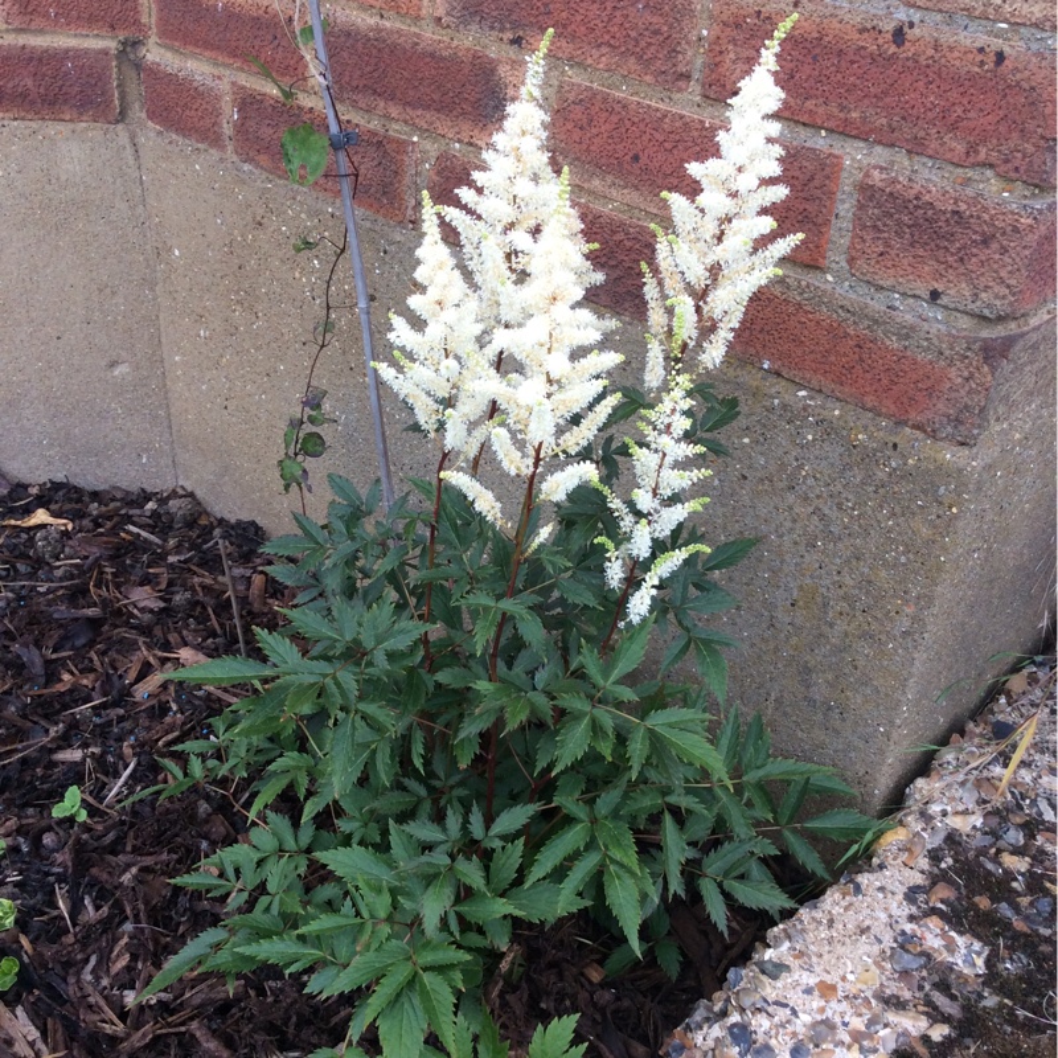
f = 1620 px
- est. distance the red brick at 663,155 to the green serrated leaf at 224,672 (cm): 42
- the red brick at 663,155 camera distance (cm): 103
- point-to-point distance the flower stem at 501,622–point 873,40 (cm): 39
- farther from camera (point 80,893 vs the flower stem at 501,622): point 80,893
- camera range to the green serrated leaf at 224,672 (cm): 94
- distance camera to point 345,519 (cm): 103
